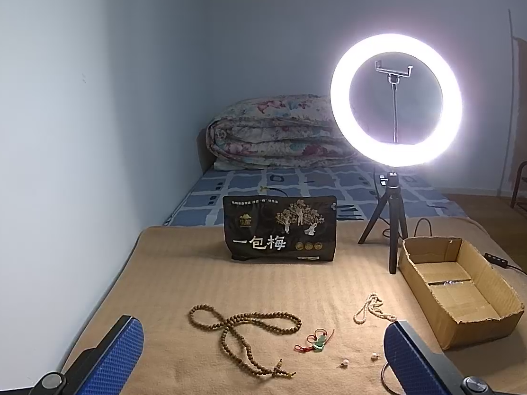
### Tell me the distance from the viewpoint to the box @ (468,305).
438mm

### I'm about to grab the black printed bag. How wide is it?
131mm

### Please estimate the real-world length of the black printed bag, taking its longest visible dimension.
236mm

